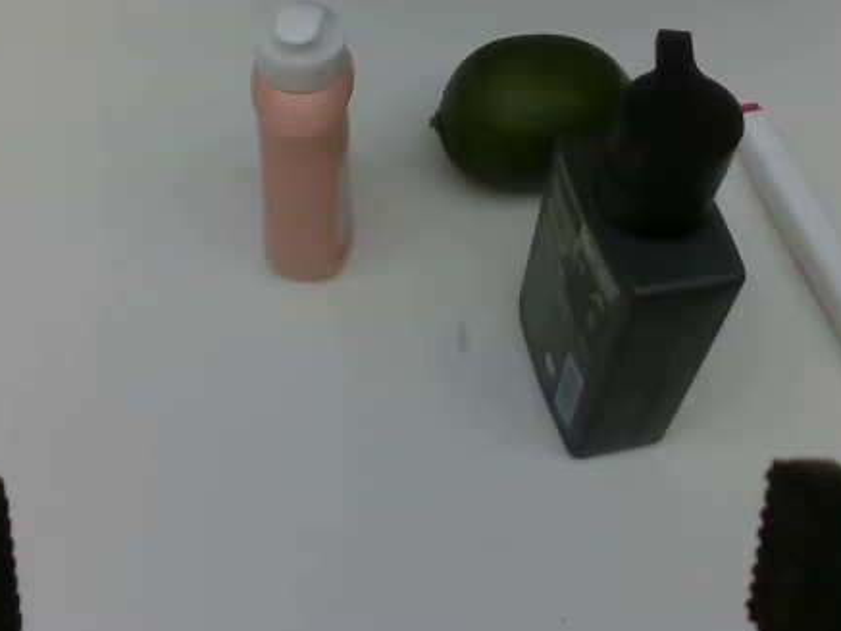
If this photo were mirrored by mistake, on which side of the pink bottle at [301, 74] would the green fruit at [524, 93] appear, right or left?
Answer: Left
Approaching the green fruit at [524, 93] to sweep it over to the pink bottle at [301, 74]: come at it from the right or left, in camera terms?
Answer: Right
